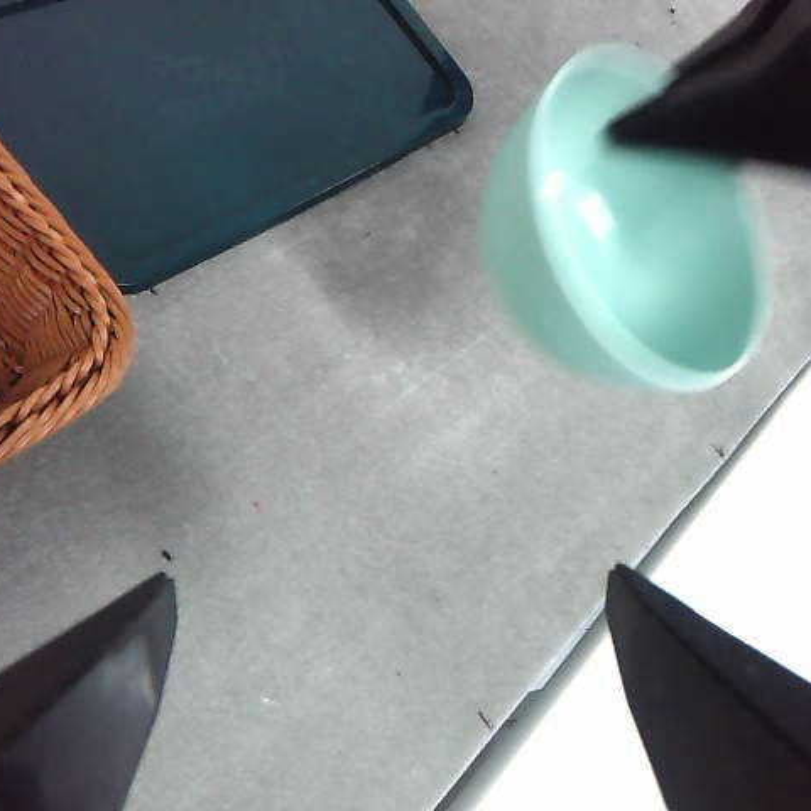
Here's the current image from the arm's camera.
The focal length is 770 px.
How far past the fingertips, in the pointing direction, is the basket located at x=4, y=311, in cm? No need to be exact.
Close to 20 centimetres.
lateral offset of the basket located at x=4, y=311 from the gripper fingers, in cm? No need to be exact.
Close to 16 centimetres left.
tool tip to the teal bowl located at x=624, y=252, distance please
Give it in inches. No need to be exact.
10 inches.
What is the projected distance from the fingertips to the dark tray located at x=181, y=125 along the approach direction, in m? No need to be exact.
0.31 metres ahead.
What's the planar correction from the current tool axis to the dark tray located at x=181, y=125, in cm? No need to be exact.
You'd move 11 centimetres left and 7 centimetres up.
